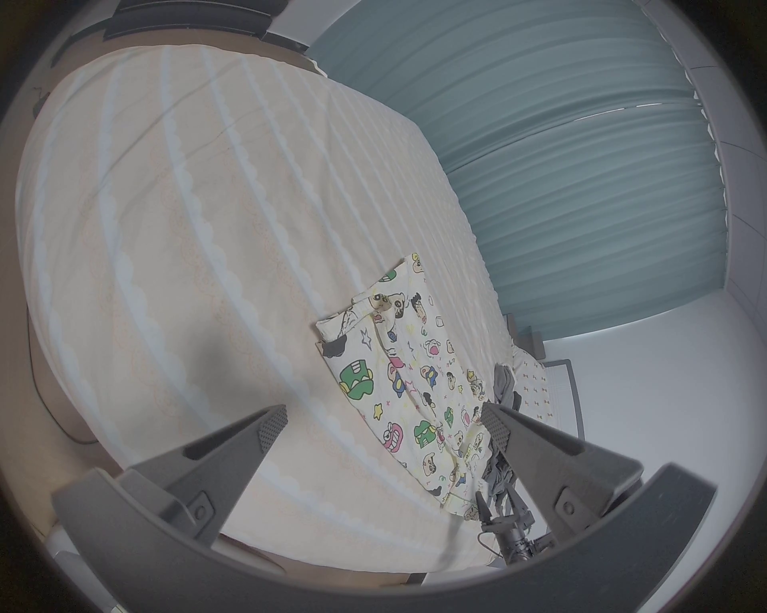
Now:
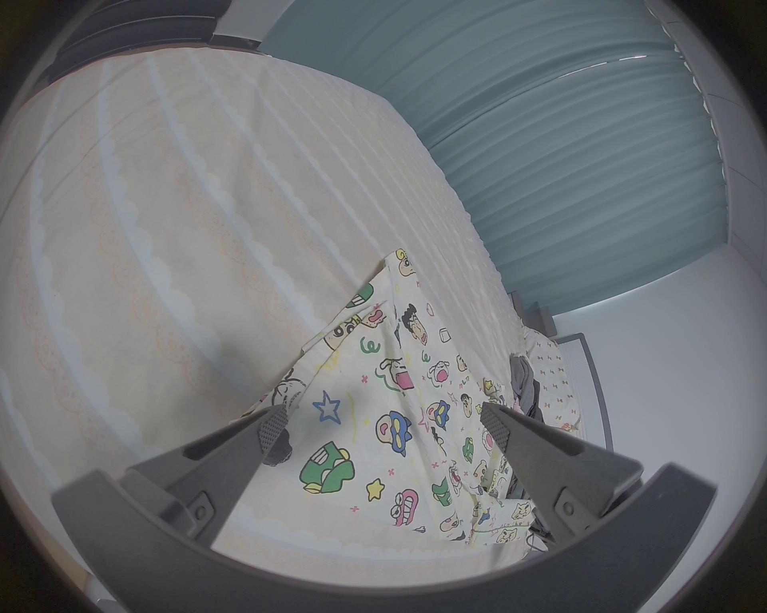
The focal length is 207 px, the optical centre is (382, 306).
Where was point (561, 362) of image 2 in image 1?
[545, 384]
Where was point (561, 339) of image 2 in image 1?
[549, 363]
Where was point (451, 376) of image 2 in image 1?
[441, 353]
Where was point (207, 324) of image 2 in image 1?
[306, 269]
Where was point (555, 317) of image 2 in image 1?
[545, 342]
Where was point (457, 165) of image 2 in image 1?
[468, 192]
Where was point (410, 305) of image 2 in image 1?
[417, 294]
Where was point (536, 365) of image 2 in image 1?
[521, 381]
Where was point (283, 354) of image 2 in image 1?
[342, 299]
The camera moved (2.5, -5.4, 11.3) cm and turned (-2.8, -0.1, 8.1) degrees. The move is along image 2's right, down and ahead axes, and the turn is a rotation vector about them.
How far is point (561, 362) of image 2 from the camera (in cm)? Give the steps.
Same point in image 1: (545, 384)
Lens distortion: too large to triangulate
Depth by eye ≈ 112.7 cm
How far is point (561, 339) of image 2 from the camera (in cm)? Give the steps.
Same point in image 1: (549, 363)
Lens distortion: too large to triangulate
Depth by eye ≈ 131.3 cm
